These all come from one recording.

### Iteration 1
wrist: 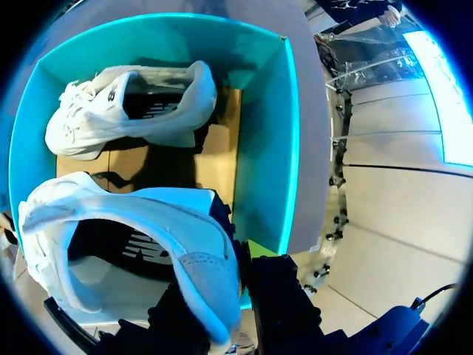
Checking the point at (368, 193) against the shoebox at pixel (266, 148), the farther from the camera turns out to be the point at (368, 193).

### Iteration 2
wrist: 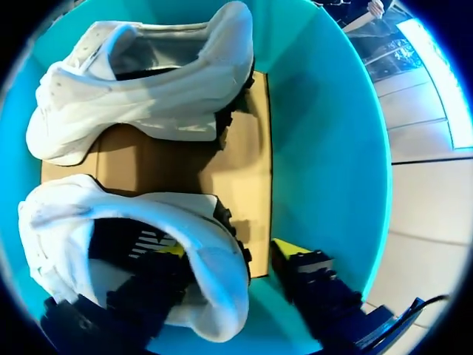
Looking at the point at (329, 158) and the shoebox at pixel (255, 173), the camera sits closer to the point at (329, 158).
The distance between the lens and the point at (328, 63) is 3.2 inches.

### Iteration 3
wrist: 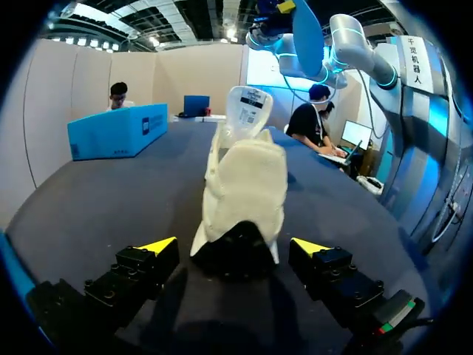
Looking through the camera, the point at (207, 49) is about 67.5 inches away.
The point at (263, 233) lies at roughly 4.4 inches from the camera.
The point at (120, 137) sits 13.1 inches from the camera.
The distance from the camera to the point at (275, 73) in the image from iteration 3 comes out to 61.4 inches.
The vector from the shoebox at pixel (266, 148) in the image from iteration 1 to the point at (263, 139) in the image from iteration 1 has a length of 0.6 inches.
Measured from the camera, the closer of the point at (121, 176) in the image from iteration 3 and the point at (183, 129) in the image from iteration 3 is the point at (121, 176) in the image from iteration 3.
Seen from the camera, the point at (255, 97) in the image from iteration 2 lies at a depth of 7.1 inches.
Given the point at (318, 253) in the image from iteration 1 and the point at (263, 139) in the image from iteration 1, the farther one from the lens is the point at (318, 253) in the image from iteration 1.
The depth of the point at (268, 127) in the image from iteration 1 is 6.3 inches.
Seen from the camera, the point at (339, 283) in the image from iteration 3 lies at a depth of 1.8 inches.
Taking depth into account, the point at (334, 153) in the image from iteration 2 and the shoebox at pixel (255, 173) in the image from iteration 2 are 3.8 inches apart.
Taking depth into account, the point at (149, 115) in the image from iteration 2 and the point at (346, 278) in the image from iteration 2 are 7.1 inches apart.
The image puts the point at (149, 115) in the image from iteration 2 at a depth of 3.8 inches.
